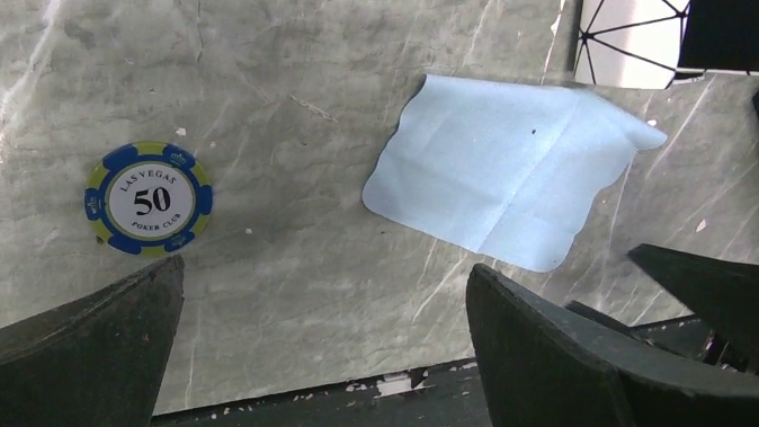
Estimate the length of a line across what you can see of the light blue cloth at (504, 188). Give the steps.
Actual size ≈ 8.2 cm
Endpoints: (479, 253), (545, 85)
Apparent size = sqrt((545 - 479)^2 + (253 - 85)^2) = 180 px
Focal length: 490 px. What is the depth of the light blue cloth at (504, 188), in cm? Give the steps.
Depth = focal length * actual size / apparent size = 490 * 8.2 / 180 = 22.3 cm
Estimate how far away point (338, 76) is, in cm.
17.3
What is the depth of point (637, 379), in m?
0.064
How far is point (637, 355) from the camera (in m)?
0.079
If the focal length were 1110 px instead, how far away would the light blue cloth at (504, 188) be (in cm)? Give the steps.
Depth = focal length * actual size / apparent size = 1110 * 8.2 / 180 = 50.6 cm
